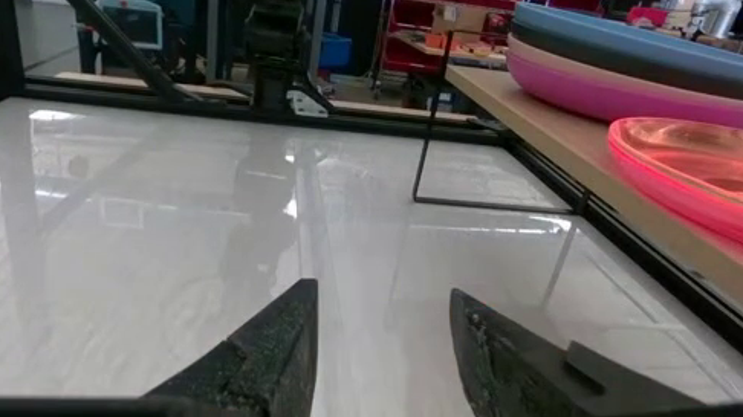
<question>is the translucent orange plate at pixel (730, 176) more right than the gripper fingers
Write 1 for yes and 0 for no.</question>
<answer>1</answer>
<question>The hot pink plate at pixel (580, 92) — how far ahead of the fingertips along the approach axis, in cm? Leave out the unit.</question>
<answer>22.7</answer>
<question>Please give the horizontal and the vertical move that line up the jaws with the hot pink plate at pixel (580, 92). (in cm)</question>
<answer>right 15.0 and up 1.6</answer>
<question>What distance is the translucent orange plate at pixel (730, 176) from the camera at, in cm? Leave out the unit.</question>
<answer>25.0</answer>
